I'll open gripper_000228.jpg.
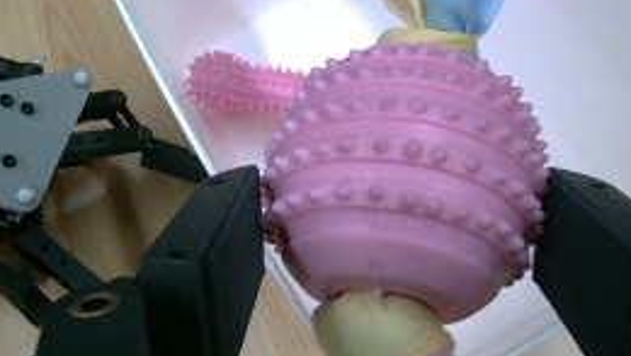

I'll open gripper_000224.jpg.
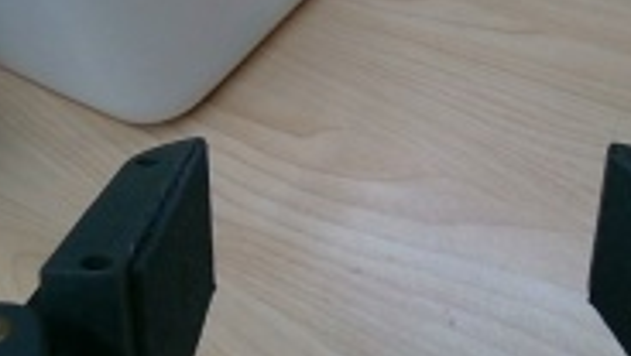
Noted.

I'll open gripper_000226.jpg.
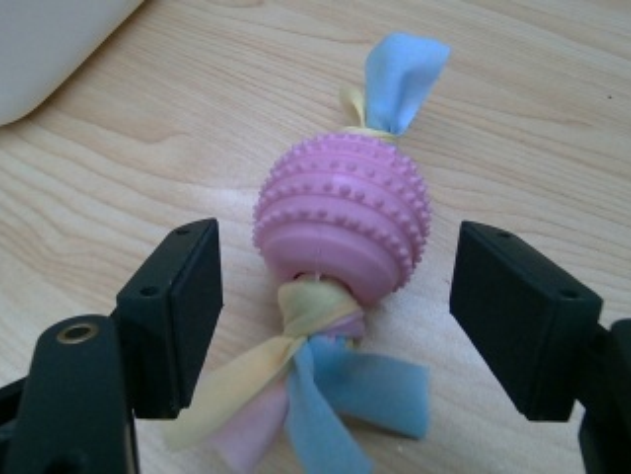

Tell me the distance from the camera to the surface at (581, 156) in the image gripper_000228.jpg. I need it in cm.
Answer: 27.6 centimeters
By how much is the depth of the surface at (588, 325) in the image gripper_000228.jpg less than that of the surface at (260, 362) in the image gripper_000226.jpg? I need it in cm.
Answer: 4.0 centimeters
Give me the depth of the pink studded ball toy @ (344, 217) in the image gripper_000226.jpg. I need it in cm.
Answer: 11.7 centimeters
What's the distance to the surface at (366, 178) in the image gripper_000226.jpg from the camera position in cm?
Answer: 12.2 centimeters
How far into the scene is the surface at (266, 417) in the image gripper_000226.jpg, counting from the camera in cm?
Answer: 11.4 centimeters
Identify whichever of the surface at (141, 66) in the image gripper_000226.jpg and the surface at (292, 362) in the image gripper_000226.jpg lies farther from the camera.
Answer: The surface at (141, 66) in the image gripper_000226.jpg
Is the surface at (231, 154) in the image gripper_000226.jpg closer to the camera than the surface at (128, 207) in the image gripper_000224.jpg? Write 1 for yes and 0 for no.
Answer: 0
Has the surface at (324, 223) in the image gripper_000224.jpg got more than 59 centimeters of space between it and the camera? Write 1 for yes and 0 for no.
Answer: 0
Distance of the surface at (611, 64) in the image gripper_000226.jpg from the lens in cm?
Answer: 22.2 centimeters
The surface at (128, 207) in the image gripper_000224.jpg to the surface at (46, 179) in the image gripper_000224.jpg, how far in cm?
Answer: 28.8 centimeters
